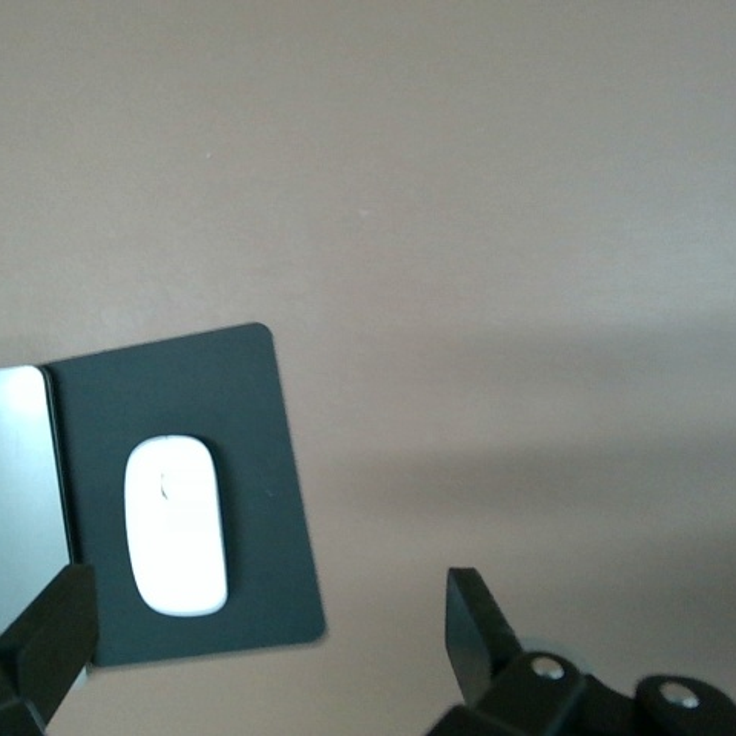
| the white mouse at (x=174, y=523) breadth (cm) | 6.1 |
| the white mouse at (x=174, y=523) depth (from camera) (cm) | 36.5 |
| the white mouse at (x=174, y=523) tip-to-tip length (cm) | 11.6 |
